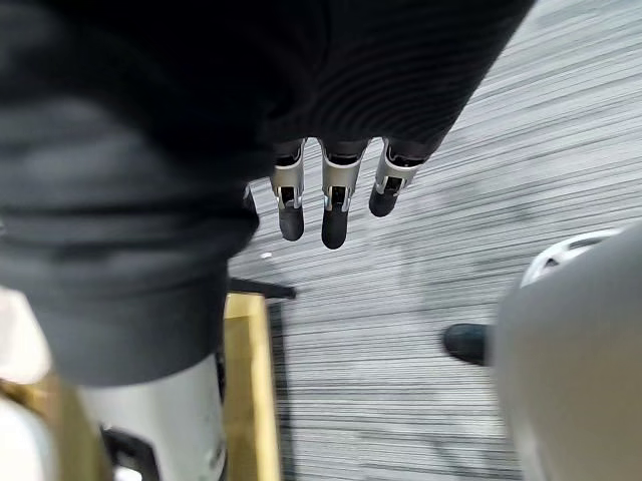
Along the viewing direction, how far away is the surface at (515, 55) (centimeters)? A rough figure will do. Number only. 54
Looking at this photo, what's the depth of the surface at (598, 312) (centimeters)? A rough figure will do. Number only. 11
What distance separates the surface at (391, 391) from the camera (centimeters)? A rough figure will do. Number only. 57
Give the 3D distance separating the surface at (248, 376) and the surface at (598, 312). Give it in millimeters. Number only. 577
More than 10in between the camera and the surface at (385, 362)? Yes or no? yes
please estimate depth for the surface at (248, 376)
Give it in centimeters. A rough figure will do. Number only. 59
